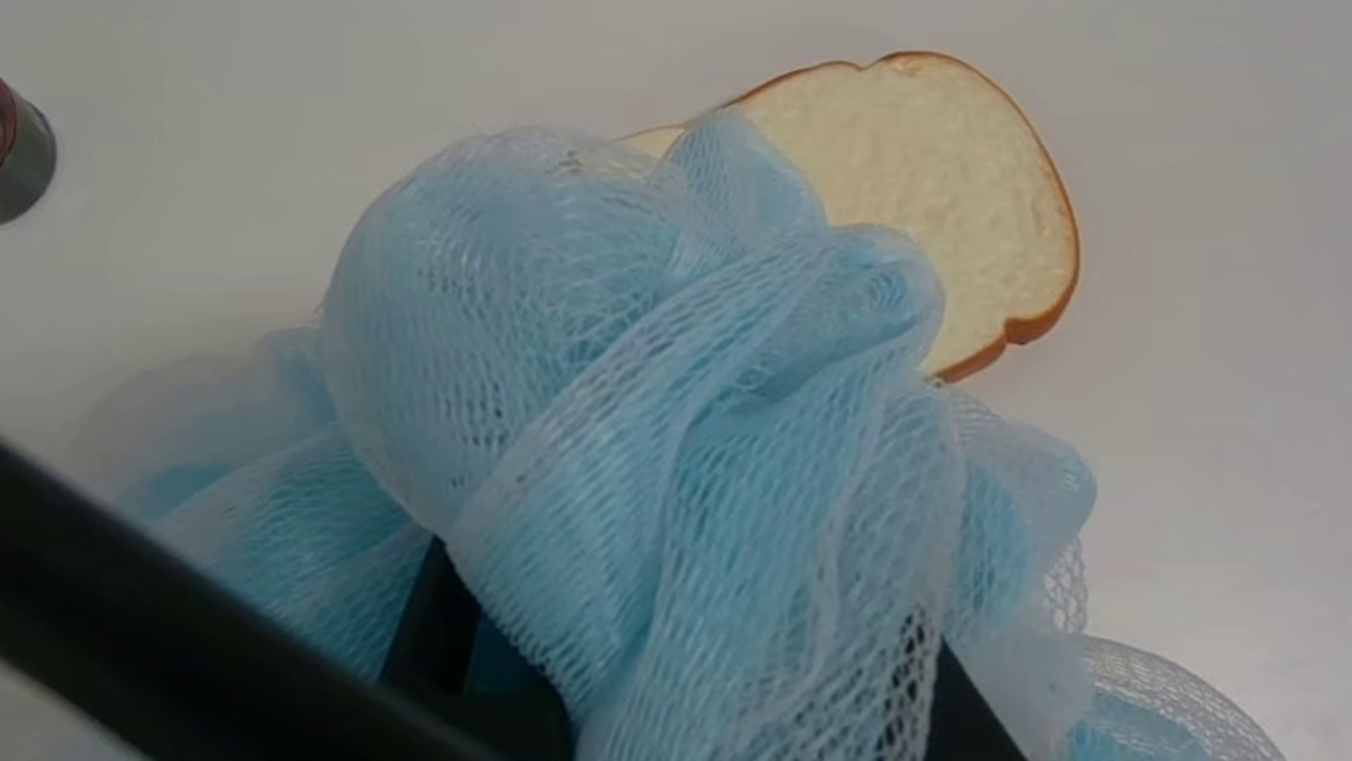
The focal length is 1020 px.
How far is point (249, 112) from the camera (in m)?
0.349
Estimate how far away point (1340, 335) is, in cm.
30.0
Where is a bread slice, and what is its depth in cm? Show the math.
Position in the image: (912, 143)
Endpoints: (845, 63), (1040, 335)
Span in the image = √((1040 - 845)² + (335 - 63)²) = 335 px
Physical span ≈ 10.0 cm
Distance = focal length · physical span / span in the image = 1020 · 10.0 / 335 = 30.4 cm
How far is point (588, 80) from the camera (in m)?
0.340
